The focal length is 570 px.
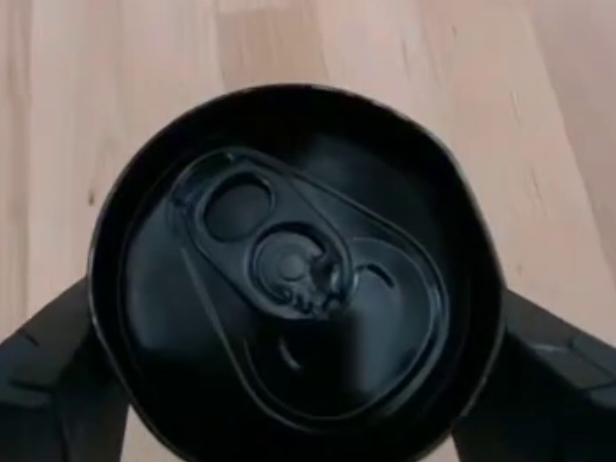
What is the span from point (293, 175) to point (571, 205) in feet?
0.638

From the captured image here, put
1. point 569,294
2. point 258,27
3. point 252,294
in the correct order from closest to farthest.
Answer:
point 252,294 → point 569,294 → point 258,27

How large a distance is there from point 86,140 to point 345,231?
0.202 metres

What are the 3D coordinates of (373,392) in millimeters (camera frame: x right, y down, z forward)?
(8, 21, 76)

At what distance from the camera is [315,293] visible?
0.252 feet

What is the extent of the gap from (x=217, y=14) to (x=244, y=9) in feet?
0.042

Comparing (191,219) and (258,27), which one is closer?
(191,219)

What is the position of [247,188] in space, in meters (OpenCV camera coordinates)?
(-0.009, -0.006, 0.080)

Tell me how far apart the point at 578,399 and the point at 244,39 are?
228mm

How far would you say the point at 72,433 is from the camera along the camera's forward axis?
6.9 cm

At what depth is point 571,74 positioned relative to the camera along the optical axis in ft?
0.849

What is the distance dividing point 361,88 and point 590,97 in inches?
3.79

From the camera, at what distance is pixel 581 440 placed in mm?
72

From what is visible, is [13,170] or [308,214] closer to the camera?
[308,214]

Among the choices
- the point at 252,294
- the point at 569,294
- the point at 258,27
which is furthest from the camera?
the point at 258,27

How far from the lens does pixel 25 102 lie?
0.827 ft

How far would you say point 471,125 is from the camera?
0.826 feet

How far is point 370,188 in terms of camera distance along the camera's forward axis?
0.082 m

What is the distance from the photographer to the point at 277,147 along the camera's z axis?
0.270 ft

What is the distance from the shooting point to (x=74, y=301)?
0.270 feet

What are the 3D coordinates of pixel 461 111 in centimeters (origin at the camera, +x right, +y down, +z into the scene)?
(6.5, -5.2, 25.4)
